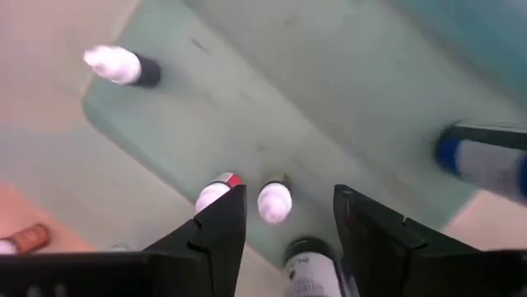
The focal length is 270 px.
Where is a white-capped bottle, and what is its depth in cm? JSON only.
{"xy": [119, 65], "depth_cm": 12.7}
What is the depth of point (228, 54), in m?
0.161
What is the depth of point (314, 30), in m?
0.154
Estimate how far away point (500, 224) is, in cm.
15.7
